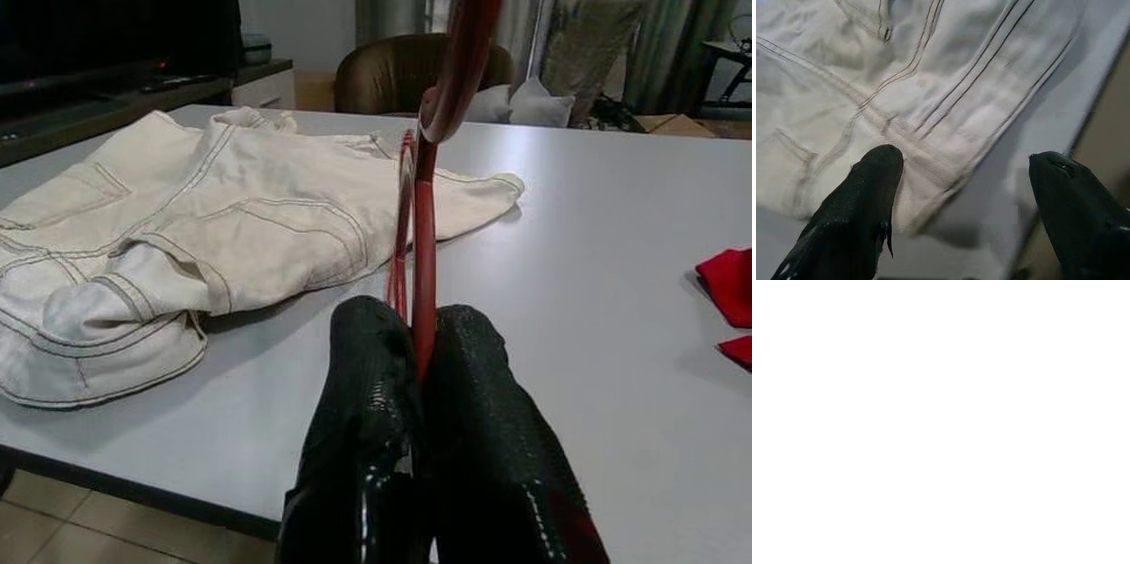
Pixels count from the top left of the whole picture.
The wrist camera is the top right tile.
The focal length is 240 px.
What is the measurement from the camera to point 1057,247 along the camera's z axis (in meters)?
0.08

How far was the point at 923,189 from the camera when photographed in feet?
0.42

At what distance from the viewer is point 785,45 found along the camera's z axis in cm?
24.8

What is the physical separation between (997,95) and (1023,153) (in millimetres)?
32

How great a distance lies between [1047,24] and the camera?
0.11 metres

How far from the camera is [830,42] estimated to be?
0.20 m

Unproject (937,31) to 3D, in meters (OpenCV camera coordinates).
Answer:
(-0.003, -0.058, 0.124)

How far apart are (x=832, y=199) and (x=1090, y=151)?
108 millimetres

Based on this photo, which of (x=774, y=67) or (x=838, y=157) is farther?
(x=774, y=67)

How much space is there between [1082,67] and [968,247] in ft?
0.36

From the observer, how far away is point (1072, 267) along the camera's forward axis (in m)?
0.07

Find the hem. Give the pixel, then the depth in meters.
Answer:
(949, 146), 0.119 meters

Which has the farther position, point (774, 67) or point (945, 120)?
point (774, 67)

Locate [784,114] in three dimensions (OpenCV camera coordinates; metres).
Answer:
(-0.176, -0.030, 0.262)

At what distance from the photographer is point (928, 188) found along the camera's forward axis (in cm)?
12.8

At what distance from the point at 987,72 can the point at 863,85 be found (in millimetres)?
106

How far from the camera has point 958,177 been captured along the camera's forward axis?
122 millimetres
